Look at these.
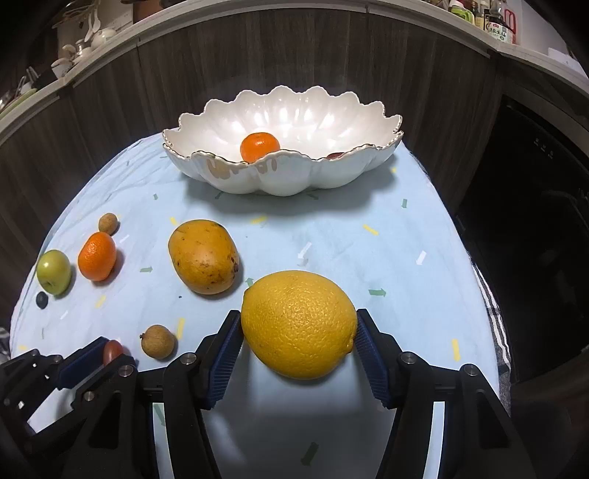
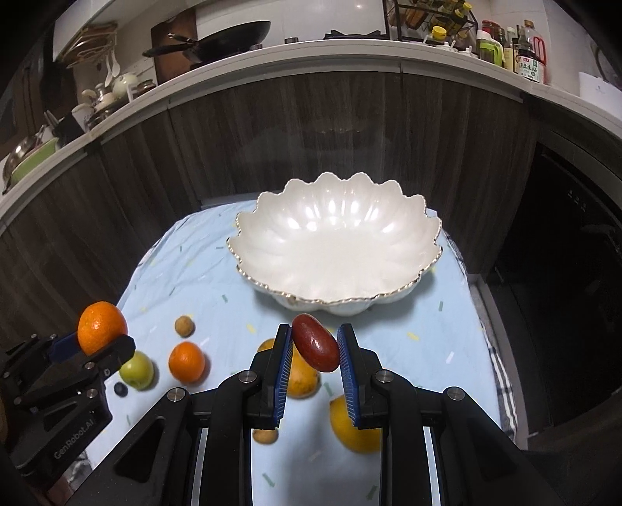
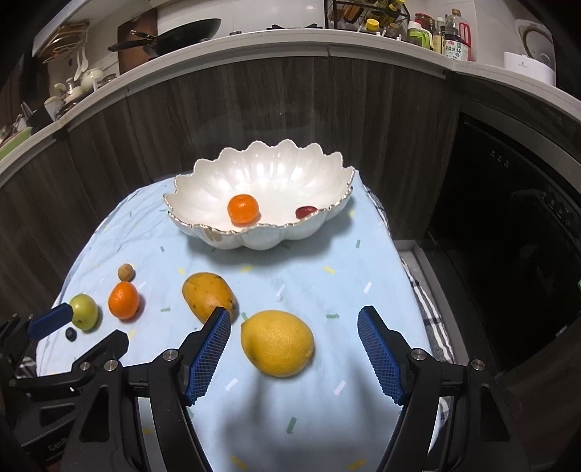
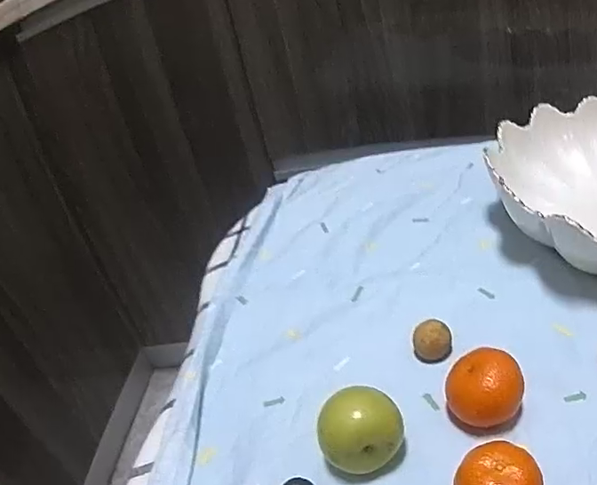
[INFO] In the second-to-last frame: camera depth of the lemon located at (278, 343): 15.2 cm
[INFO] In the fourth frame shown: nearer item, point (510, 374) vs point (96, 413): point (510, 374)
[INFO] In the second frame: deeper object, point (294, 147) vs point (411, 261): point (294, 147)
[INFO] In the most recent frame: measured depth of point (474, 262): 42.2 cm
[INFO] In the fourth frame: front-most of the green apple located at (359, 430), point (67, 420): the green apple located at (359, 430)
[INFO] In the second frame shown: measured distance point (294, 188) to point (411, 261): 23.1 cm
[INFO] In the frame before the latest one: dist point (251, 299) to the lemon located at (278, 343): 9.2 cm
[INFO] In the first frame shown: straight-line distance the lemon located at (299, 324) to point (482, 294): 15.7 cm
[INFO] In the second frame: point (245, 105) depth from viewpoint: 46.1 cm
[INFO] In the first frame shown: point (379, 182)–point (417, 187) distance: 4.5 cm
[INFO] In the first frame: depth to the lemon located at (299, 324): 9.1 cm
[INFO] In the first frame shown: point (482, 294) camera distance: 13.7 cm
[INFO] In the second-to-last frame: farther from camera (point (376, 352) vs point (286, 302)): point (286, 302)
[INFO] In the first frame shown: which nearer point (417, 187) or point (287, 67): point (417, 187)
